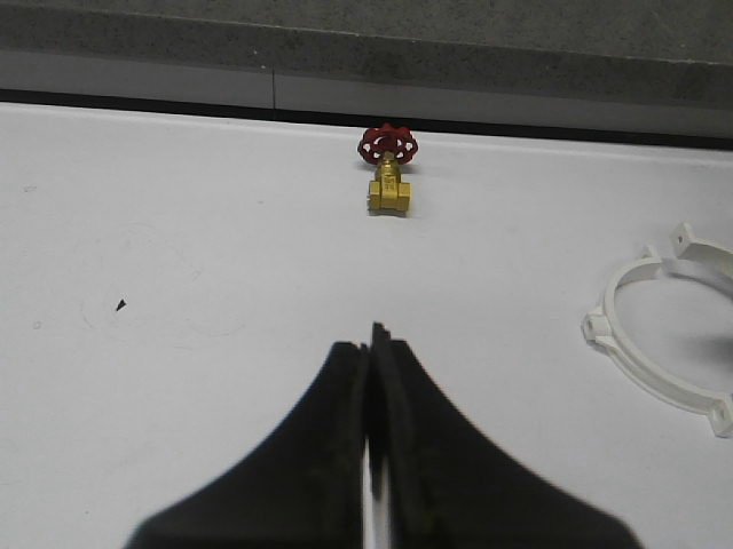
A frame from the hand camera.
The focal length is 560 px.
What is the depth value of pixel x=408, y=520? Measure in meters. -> 0.064 m
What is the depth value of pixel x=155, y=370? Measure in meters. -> 0.356 m
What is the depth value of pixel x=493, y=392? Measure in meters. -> 0.366 m
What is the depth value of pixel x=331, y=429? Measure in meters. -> 0.084 m
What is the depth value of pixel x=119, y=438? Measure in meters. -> 0.325 m
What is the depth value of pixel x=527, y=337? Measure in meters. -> 0.398 m
